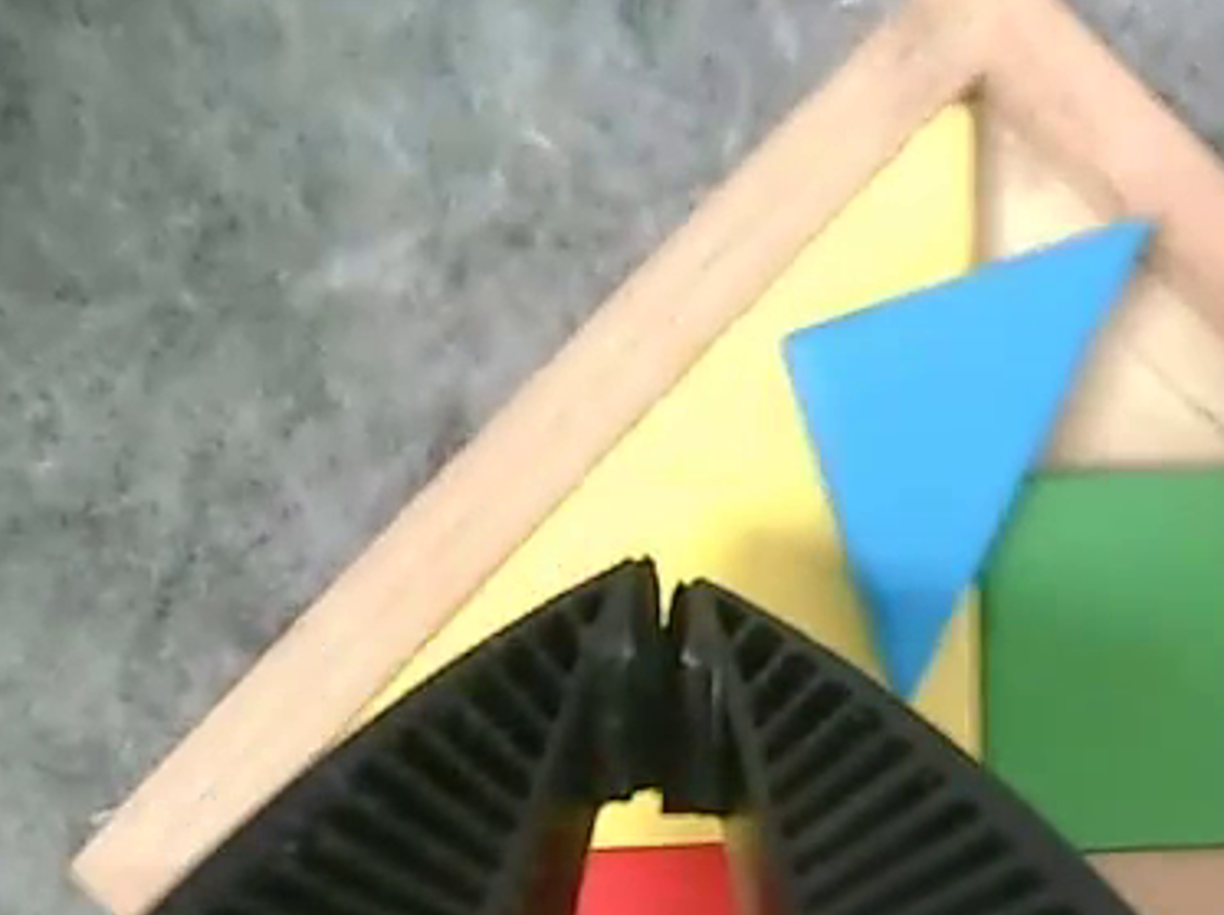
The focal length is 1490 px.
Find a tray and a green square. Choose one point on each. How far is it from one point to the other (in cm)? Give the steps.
Tray: at (556, 434), depth ≈ 14.2 cm
Green square: at (1160, 650), depth ≈ 14.7 cm
Offset in the image plane ≈ 6.3 cm
Depth offset = 14.7 - 14.2 = 0.5 cm
Distance = sqrt(offset in the image plane^2 + depth offset^2) = sqrt(6.3^2 + 0.5^2) = 6.3 cm
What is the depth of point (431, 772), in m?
0.10
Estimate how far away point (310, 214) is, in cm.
14.7
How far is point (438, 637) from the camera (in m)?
0.14
